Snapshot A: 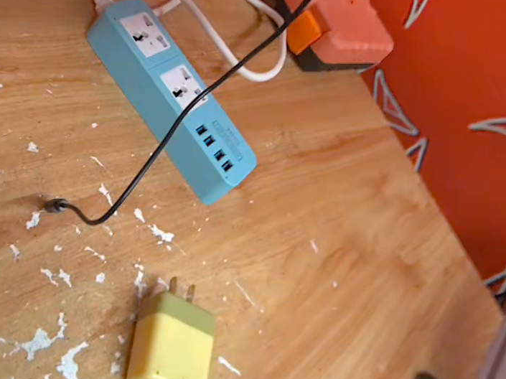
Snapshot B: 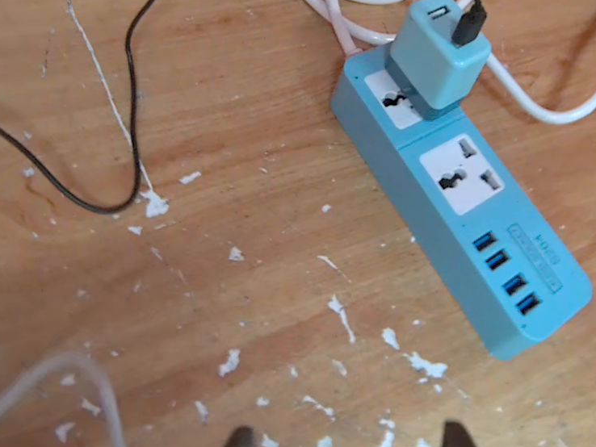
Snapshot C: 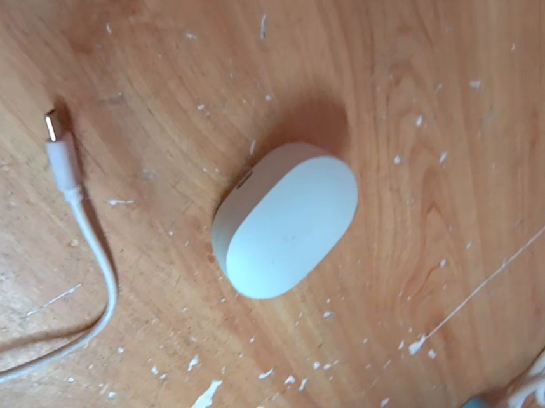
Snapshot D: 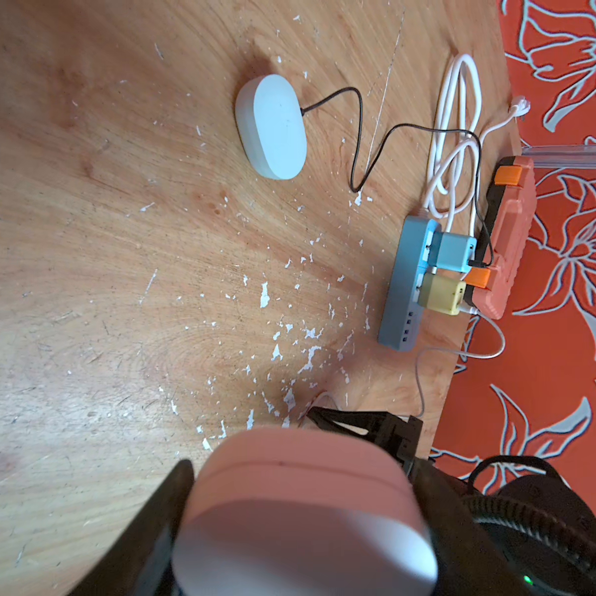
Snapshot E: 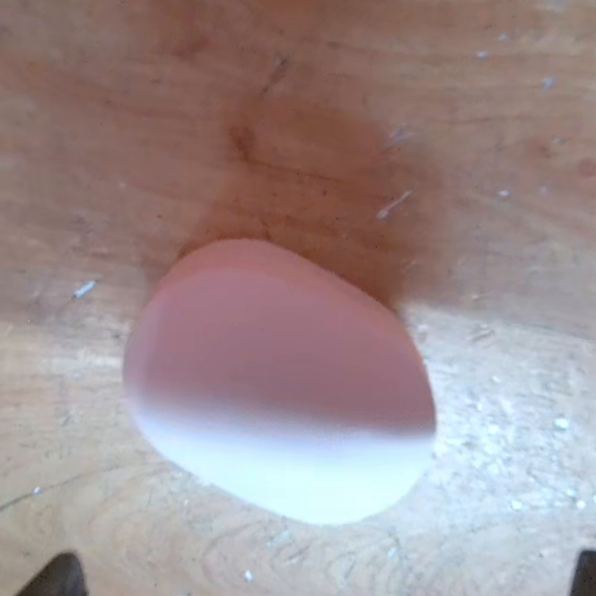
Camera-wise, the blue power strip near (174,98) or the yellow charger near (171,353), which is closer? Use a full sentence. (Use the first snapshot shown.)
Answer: Looking at the blue power strip near (174,98) and the yellow charger near (171,353), what sits nearer the lens is the yellow charger.
